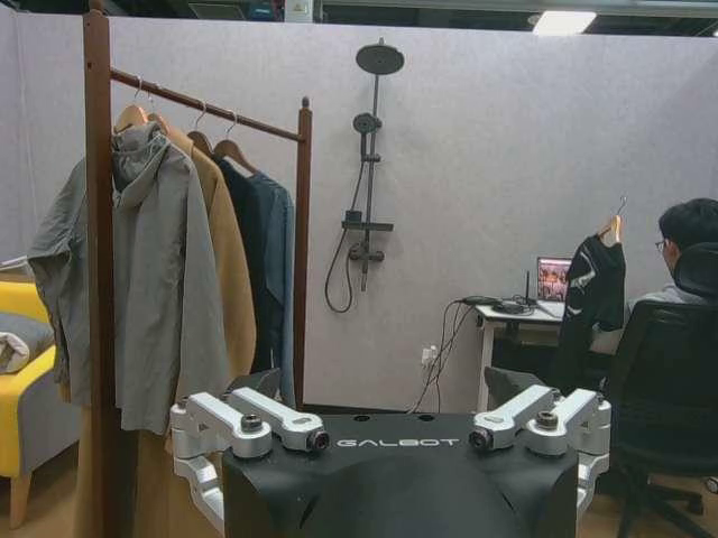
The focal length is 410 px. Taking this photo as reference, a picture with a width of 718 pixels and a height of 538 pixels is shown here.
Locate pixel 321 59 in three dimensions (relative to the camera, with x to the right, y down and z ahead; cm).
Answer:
(-15.6, -105.7, 208.6)

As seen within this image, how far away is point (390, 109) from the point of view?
210.0 cm

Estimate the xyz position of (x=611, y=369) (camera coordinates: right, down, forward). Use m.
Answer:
(0.826, 0.332, 1.281)

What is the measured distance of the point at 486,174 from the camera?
2.115 meters

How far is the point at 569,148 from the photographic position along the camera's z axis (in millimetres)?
2089

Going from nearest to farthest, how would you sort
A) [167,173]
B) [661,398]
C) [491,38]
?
[167,173] → [661,398] → [491,38]

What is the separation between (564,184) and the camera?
6.908 feet

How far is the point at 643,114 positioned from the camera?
6.773ft

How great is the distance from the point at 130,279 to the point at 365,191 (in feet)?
4.795

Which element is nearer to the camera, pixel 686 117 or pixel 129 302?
pixel 129 302

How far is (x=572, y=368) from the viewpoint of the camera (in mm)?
1377

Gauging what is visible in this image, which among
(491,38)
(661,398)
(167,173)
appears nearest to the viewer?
(167,173)

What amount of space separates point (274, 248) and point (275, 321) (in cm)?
19.6

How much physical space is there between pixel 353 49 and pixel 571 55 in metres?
1.105

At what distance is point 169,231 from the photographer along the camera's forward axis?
821 millimetres

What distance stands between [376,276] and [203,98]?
4.280 feet

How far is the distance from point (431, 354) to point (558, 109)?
1.436m

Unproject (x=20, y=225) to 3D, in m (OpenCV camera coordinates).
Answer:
(-1.724, -0.203, 2.092)

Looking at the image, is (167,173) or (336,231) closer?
(167,173)

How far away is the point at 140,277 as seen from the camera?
0.840 meters

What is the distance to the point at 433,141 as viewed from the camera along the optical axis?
6.918ft

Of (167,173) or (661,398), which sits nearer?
(167,173)

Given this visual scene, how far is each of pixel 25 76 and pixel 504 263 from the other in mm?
2648
